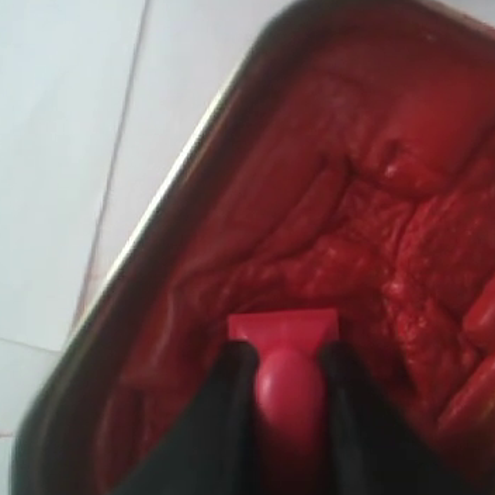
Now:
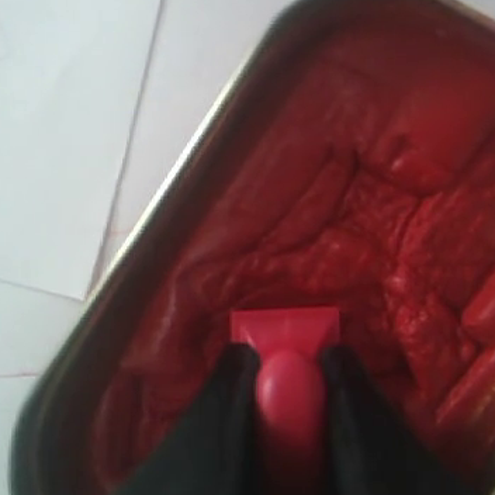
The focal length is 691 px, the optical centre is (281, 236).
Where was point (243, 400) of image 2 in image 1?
on the gripper
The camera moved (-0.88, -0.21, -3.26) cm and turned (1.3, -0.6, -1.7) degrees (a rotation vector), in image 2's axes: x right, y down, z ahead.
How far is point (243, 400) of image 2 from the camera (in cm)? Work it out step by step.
Match in image 1: it moves with the camera, so can't triangulate
Estimated depth ≈ 9.8 cm
